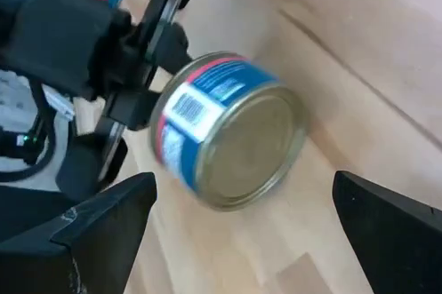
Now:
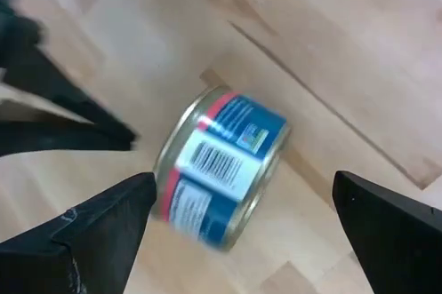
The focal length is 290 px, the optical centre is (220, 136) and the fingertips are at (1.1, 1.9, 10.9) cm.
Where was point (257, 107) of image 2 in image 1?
[248, 68]
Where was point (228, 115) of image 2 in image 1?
[215, 71]
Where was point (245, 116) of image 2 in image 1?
[230, 73]
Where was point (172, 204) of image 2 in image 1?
[162, 149]
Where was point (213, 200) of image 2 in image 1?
[185, 143]
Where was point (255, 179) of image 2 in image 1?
[216, 123]
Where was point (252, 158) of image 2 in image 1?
[217, 104]
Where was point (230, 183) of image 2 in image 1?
[195, 126]
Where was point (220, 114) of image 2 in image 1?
[209, 70]
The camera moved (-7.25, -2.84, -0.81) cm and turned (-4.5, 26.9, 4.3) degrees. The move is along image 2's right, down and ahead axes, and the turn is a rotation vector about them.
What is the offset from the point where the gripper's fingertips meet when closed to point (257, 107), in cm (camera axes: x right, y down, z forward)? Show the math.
Match in image 1: (248, 68)
Lens distortion: small
With the camera's turn undone = (248, 68) rotated by (4.5, -26.9, -4.3) degrees = (99, 40)
Shift in x = 99 − 257 = -158 px
Pixels from centre = 99 − 220 = -121 px
Depth = (focal length × move right − pixels from centre × move ahead) ÷ shift = (290 × (-7.25) − (-121) × (-0.81)) ÷ (-158) = (-2102.5 − 98.01) ÷ (-158) = -2200.51 ÷ (-158) = 13.9 cm
Right of the camera = (x − centre x) × depth ÷ focal length = (257 − 220) × 13.9 ÷ 290 = 1.8 cm
Down from the camera = (y − centre y) × depth ÷ focal length = (107 − 136) × 13.9 ÷ 290 = -1.4 cm
Offset = (right, down, depth) − fingertips = (1.8, -1.4, 13.9) − (1.1, 1.9, 10.9) = (0.7, -3.3, 3.0) cm
Would closing now pinch that exact spot? no
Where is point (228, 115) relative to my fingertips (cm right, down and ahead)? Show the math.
Match in image 1: (215, 71)
Lens distortion: small
With the camera's turn undone = (215, 71) rotated by (4.5, -26.9, -4.3) degrees = (58, 42)
Shift in x = 58 − 228 = -170 px
Pixels from centre = 58 − 220 = -162 px
Depth = (focal length × move right − pixels from centre × move ahead) ÷ shift = (290 × (-7.25) − (-162) × (-0.81)) ÷ (-170) = (-2102.5 − 131.22) ÷ (-170) = -2233.72 ÷ (-170) = 13.1 cm
Right of the camera = (x − centre x) × depth ÷ focal length = (228 − 220) × 13.1 ÷ 290 = 0.4 cm
Down from the camera = (y − centre y) × depth ÷ focal length = (115 − 136) × 13.1 ÷ 290 = -0.9 cm
Offset = (right, down, depth) − fingertips = (0.4, -0.9, 13.1) − (1.1, 1.9, 10.9) = (-0.7, -2.8, 2.2) cm
Would closing now pinch that exact spot? no
